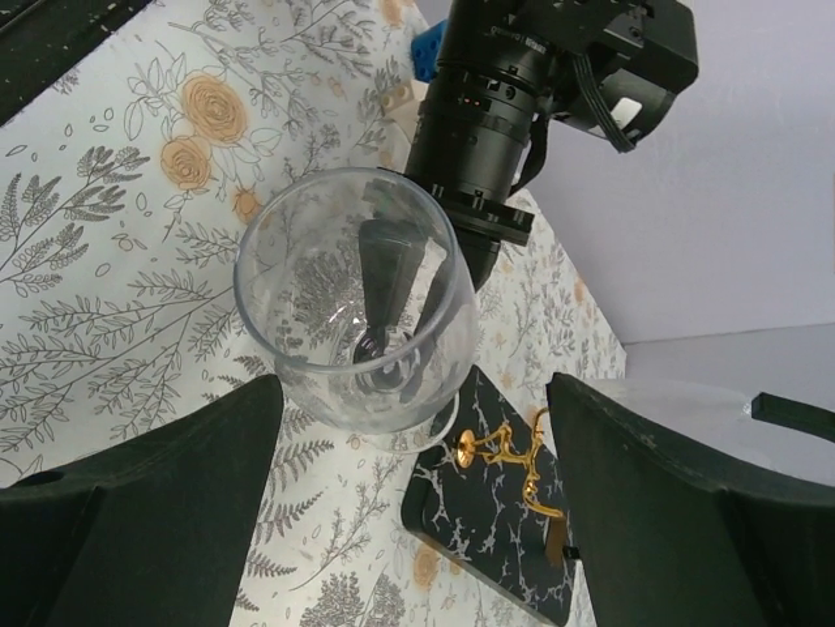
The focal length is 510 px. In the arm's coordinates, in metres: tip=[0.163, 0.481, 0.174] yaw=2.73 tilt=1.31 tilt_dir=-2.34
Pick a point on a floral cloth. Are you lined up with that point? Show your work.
Floral cloth: at (140, 166)
Going straight down, the gripper lands at: (159, 410)
Error right in the picture: about -0.027 m
Error up in the picture: about 0.116 m
Picture right, in the arm's axes = (cos(yaw), sin(yaw)) = (cos(2.73), sin(2.73)) = (-0.916, 0.400)
Picture up, in the arm's axes = (-sin(yaw), cos(yaw)) = (-0.400, -0.916)
Move = error right * picture right + error up * picture up = -0.027 * (-0.916, 0.400) + 0.116 * (-0.400, -0.916) = (-0.022, -0.117) m
New position = tip + move = (0.163, 0.481) + (-0.022, -0.117) = (0.141, 0.364) m
Length of the move = sqrt((-0.022)^2 + (-0.117)^2) = 0.119 m
Lined up (within 0.02 m)? 0.119 >= 0.02, so no
